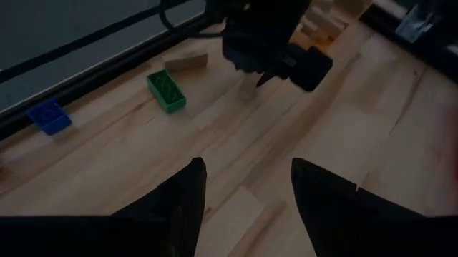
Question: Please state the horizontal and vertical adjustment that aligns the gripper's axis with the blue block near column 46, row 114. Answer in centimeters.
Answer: left by 24.0cm, then down by 2.3cm

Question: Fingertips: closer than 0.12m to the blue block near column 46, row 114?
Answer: no

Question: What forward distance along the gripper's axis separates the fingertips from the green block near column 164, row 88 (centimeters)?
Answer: 24.8cm

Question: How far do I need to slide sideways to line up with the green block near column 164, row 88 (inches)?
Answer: left by 4.3in

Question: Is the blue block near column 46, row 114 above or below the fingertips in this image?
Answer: above

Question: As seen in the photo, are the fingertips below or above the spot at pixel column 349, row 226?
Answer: above

